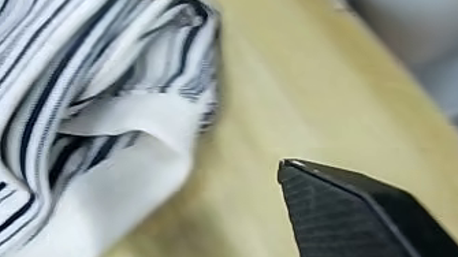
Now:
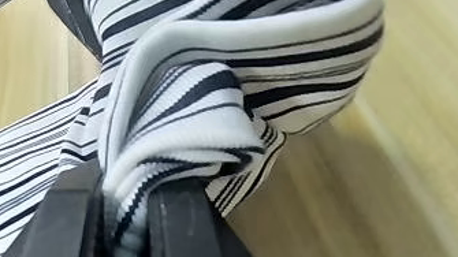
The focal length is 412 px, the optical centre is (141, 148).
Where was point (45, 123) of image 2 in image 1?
out of view
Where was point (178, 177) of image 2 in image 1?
moved
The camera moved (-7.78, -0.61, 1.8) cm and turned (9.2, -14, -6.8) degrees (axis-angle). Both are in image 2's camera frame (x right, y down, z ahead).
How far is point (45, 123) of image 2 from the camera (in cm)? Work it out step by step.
Same point in image 1: out of view, so can't triangulate
Depth by eye ≈ 25.2 cm
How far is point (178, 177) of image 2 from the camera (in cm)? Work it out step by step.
Same point in image 1: it moved, so can't triangulate
Depth by eye ≈ 7.5 cm
